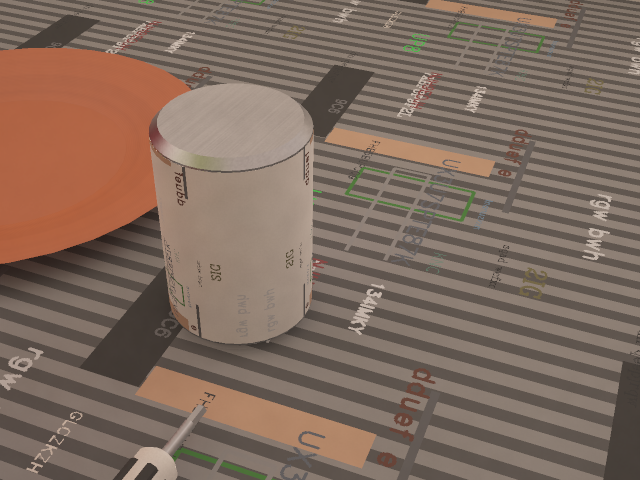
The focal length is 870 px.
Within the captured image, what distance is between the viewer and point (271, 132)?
0.383m

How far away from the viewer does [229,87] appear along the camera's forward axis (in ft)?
1.362

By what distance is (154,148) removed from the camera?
15.00 inches

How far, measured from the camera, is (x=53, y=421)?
395 mm

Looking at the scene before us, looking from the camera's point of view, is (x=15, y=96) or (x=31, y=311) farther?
(x=15, y=96)

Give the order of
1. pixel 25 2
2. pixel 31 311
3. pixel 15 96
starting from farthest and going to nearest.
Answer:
pixel 25 2 → pixel 15 96 → pixel 31 311

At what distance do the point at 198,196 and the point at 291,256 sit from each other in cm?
5.8

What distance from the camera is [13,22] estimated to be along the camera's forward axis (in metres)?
0.731

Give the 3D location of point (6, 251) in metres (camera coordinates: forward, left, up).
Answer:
(0.466, 0.167, -0.006)

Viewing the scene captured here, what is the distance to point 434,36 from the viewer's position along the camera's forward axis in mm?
719

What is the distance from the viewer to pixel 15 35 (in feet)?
2.335

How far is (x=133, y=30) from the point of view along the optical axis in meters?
0.722

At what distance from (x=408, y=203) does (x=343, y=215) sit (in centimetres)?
4.2

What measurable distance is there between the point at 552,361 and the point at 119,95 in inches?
13.94

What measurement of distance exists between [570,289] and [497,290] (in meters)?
0.040

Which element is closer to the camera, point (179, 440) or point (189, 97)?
point (179, 440)

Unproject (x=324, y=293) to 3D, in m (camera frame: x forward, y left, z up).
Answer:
(0.466, -0.002, -0.029)

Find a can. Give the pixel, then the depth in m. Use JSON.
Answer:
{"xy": [235, 210], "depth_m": 0.379}
